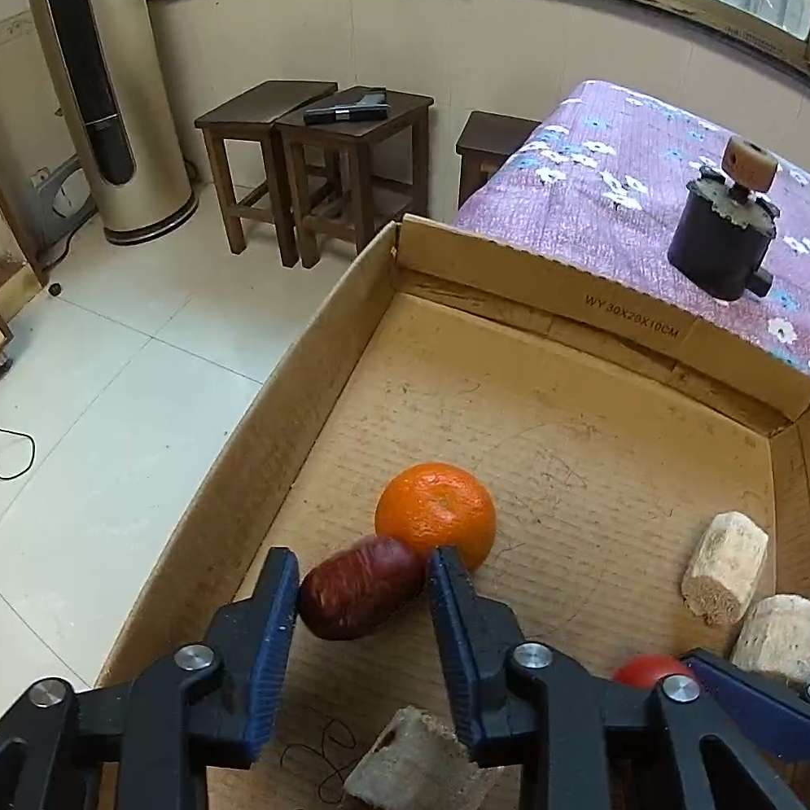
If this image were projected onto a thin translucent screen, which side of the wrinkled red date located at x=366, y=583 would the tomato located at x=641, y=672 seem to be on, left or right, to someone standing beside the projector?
right
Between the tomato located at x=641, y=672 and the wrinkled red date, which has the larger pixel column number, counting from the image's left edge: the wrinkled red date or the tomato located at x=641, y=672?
the tomato
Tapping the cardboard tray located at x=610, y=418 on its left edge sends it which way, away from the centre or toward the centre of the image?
away from the centre
